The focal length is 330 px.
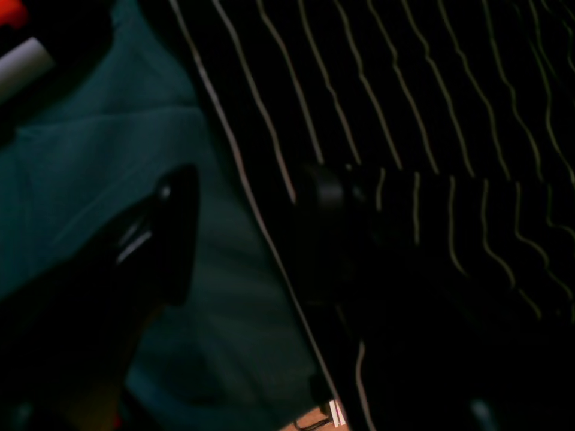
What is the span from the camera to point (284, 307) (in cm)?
20.5

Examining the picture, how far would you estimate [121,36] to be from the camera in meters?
0.19

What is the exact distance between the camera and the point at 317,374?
8.09 inches

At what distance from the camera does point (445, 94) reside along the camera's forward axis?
241 mm

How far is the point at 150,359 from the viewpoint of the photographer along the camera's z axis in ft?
0.59

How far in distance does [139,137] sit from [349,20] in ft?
0.53

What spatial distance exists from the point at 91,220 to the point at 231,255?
84 mm

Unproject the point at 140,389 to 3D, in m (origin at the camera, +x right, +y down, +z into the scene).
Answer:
(-0.082, 0.097, 0.173)

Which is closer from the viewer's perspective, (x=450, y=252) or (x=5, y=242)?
(x=5, y=242)

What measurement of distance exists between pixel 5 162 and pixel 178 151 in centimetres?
9.5

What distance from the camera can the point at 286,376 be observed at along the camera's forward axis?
0.20 m

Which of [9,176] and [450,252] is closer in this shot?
[9,176]

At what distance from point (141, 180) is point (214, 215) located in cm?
4.8

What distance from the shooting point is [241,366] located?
194 millimetres

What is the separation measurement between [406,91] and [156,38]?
169mm

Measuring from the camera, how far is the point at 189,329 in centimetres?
18.9

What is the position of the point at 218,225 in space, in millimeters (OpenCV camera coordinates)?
(-43, 7, 198)

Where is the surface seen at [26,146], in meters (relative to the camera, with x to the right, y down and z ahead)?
(-0.148, -0.039, 0.171)

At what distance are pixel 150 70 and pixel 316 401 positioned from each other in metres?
0.23

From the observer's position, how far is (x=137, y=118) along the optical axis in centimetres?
18.8
